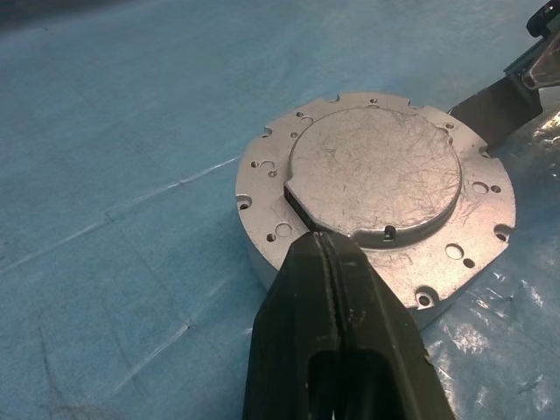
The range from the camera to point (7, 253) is 15 cm.
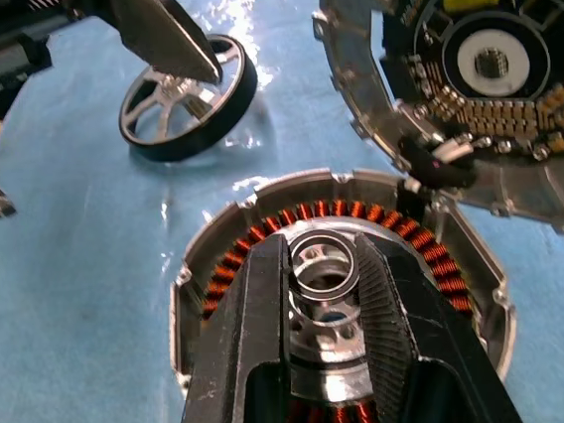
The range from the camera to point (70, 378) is 13 cm.
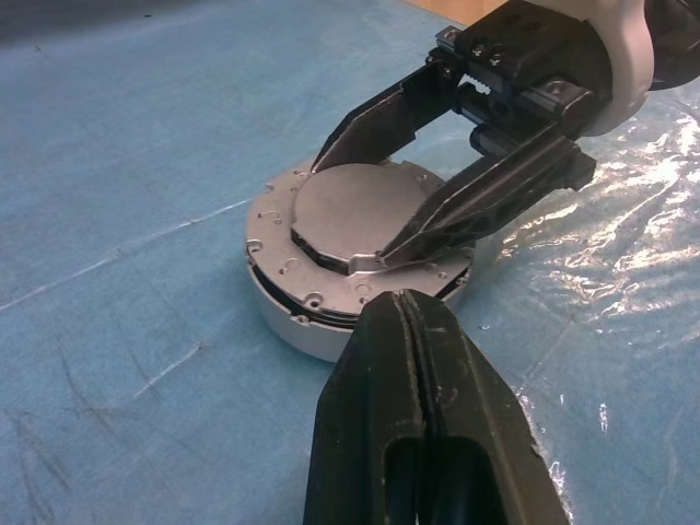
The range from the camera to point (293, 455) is 15 cm.
